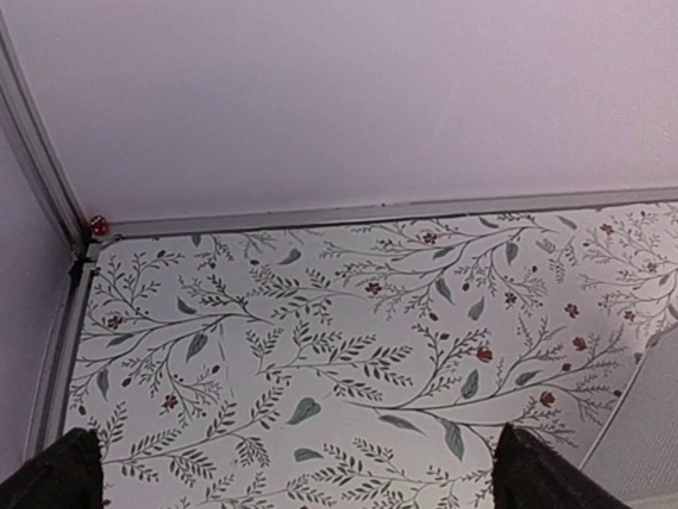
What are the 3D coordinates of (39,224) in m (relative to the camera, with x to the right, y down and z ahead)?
(-0.328, -0.029, 0.452)

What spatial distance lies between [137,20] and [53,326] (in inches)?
13.30

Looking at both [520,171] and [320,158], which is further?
[520,171]

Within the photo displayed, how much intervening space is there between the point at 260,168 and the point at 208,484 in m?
0.320

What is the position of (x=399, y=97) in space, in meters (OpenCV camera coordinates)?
(0.061, -0.154, 0.450)

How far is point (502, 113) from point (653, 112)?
0.221m

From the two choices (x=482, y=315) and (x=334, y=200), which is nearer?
(x=482, y=315)

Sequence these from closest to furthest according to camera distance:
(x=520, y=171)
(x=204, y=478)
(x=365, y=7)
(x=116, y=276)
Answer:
(x=204, y=478)
(x=365, y=7)
(x=116, y=276)
(x=520, y=171)

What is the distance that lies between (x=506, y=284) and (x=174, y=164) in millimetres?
374

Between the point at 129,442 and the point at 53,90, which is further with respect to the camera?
the point at 53,90

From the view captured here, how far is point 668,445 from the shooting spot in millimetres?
239

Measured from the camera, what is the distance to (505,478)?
3.65 inches

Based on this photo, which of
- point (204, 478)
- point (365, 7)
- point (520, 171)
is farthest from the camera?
point (520, 171)

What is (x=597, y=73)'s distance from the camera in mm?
444

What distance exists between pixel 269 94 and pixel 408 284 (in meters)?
0.232

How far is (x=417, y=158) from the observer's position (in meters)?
0.514

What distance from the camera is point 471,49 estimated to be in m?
0.415

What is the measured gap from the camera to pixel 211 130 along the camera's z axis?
45.4cm

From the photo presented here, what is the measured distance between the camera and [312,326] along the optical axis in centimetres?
44.2

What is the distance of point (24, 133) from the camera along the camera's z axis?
39.2 cm

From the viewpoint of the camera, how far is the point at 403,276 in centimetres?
48.2

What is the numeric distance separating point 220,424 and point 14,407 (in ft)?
0.695

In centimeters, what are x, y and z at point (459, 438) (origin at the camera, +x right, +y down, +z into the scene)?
(10.4, 15.6, 37.8)
